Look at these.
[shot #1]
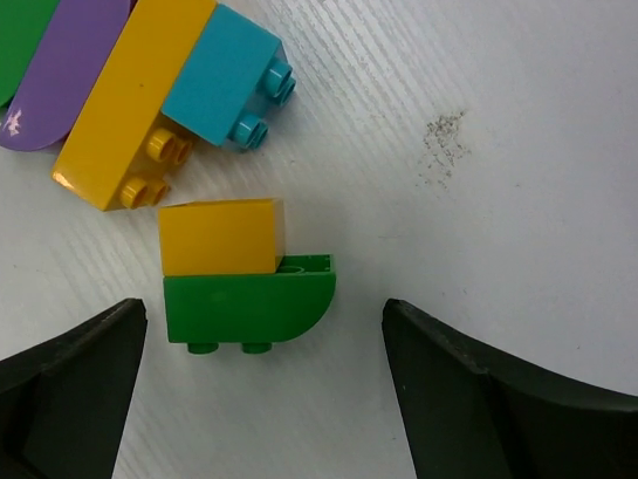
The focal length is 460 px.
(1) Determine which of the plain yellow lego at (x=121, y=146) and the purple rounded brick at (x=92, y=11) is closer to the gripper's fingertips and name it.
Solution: plain yellow lego
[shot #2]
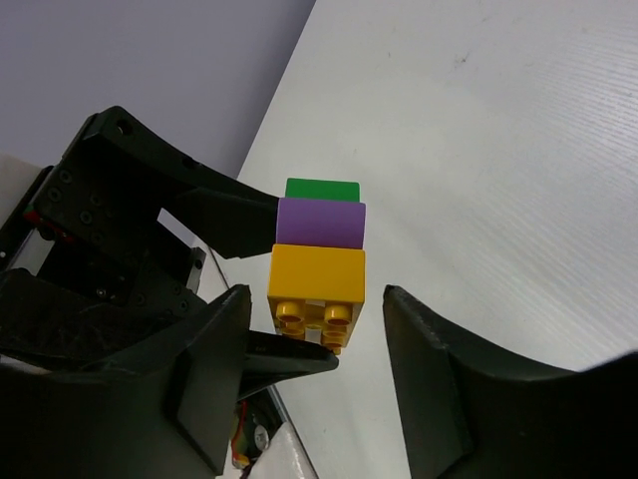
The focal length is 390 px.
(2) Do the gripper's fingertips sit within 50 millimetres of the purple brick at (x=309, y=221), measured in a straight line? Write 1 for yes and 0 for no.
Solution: 1
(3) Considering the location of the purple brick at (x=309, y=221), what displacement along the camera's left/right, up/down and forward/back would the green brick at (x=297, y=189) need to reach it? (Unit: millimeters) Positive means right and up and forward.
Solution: (5, -15, -22)
